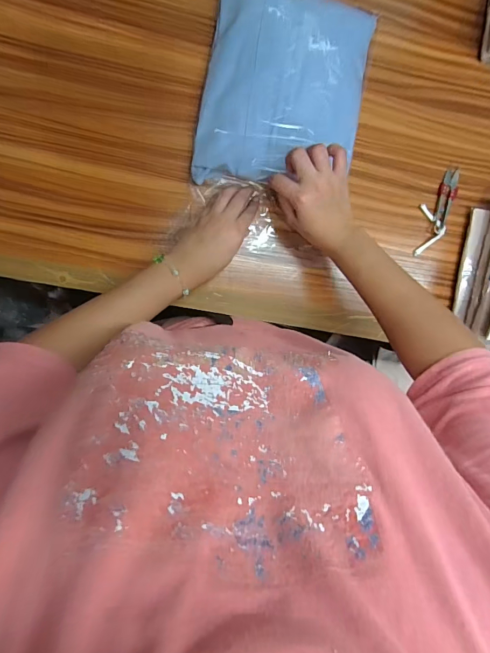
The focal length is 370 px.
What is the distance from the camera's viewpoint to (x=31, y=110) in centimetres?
44.9

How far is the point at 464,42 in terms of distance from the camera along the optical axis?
0.513 m

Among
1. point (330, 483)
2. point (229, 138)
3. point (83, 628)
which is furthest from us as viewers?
point (229, 138)

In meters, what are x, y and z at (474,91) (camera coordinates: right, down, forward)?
(0.337, -0.345, 0.530)

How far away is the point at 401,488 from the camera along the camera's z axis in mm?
194

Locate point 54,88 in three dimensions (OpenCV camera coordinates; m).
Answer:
(-0.238, -0.298, 0.453)

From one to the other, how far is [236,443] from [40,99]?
48.9 cm

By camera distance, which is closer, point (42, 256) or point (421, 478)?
point (421, 478)

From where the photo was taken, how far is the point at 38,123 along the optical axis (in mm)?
453

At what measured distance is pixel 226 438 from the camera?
0.213 metres

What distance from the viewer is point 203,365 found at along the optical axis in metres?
0.245

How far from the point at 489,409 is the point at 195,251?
0.321 m

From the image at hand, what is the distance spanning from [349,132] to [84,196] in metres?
0.356

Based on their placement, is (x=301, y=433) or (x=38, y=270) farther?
(x=38, y=270)

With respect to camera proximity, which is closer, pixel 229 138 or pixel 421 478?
pixel 421 478

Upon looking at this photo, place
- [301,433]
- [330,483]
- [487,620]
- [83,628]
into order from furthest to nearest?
1. [301,433]
2. [330,483]
3. [487,620]
4. [83,628]

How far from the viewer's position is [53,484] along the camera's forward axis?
0.176 metres

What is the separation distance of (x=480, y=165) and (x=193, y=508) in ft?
2.008

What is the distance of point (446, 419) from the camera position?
31.6cm

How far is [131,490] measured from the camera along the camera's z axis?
0.552 ft

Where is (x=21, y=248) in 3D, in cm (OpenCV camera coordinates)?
(-28.1, -9.9, 46.7)

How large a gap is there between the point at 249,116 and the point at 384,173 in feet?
0.688

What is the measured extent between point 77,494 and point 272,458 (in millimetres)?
99
